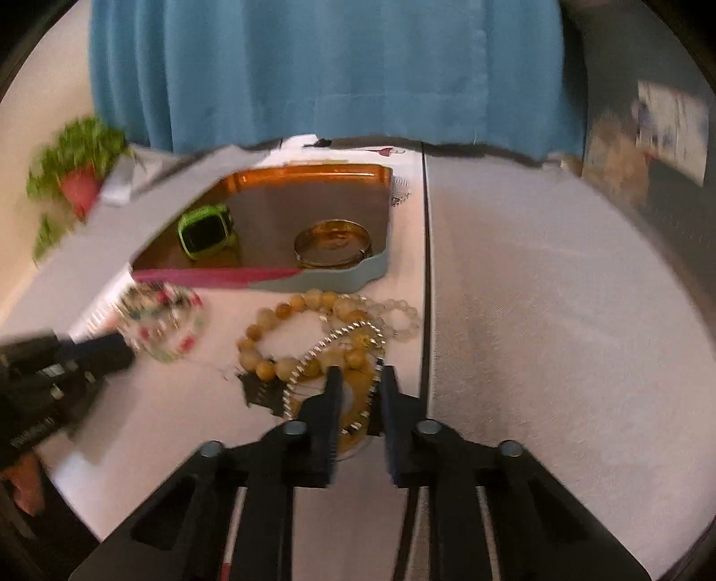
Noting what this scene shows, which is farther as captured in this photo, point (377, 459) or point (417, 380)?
point (417, 380)

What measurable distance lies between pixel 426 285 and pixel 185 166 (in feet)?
2.398

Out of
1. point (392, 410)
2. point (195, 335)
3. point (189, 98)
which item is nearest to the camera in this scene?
point (392, 410)

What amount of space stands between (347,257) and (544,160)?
551 millimetres

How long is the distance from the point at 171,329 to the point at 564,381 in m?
0.251

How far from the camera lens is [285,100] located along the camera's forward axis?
478mm

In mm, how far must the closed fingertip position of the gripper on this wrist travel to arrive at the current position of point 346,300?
50

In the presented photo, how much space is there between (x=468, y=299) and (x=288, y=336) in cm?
11.5

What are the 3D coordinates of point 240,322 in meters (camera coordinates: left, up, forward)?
(0.075, -0.013, 0.164)

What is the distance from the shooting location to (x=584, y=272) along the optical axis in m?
0.185

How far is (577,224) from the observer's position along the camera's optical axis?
250 mm

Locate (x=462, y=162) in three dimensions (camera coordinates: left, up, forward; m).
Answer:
(-0.184, 0.249, 0.421)

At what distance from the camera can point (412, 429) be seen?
76 mm

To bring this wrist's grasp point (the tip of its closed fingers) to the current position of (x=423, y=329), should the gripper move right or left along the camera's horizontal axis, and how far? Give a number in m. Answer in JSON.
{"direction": "right", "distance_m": 0.036}

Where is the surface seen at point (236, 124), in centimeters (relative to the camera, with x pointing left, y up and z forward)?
(28.7, 41.9, 50.4)

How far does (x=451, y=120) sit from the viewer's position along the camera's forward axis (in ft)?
1.244

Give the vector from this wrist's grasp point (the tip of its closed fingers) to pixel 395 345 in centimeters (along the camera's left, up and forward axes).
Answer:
(-1.9, 1.3, 1.8)

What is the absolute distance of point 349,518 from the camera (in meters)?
0.085

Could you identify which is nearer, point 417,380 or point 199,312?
point 417,380

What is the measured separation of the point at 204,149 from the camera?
566 mm

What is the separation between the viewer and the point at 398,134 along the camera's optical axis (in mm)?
449

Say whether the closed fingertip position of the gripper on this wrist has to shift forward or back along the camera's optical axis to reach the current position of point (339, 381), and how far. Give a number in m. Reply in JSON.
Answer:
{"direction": "back", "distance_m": 0.024}

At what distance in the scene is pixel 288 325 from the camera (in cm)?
16.2

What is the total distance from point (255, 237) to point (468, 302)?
0.195 metres

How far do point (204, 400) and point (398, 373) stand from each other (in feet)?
0.340

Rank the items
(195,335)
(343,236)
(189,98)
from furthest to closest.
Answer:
(189,98) > (343,236) > (195,335)

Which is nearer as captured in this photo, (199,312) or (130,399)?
(130,399)
